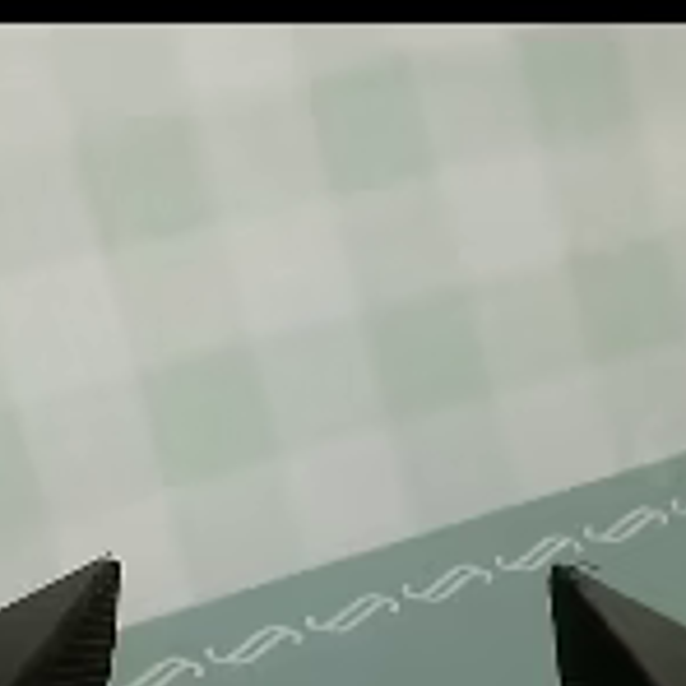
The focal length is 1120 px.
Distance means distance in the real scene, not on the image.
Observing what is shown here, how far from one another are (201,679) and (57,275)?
0.139m

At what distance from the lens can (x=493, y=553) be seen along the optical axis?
0.383 m

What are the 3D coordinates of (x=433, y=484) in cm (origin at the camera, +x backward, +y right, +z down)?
(-38.1, 3.1, 4.9)

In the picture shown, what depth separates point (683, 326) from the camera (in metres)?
0.406

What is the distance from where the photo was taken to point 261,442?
1.214 feet

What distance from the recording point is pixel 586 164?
1.322ft

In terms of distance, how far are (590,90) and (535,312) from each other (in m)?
0.083

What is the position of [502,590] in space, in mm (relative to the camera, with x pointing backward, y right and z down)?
(-382, 56, 86)

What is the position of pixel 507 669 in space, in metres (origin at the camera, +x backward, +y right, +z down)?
(-0.379, 0.057, 0.114)

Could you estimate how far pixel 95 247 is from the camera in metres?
0.364

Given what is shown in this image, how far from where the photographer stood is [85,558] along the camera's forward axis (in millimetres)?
354

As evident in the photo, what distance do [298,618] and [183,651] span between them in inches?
1.56

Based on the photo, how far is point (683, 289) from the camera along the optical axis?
0.407 meters

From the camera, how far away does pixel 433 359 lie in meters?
0.385

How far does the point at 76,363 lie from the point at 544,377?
0.160m

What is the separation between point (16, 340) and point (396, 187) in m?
0.137

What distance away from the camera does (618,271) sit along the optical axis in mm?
402

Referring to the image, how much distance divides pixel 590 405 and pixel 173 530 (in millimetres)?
153
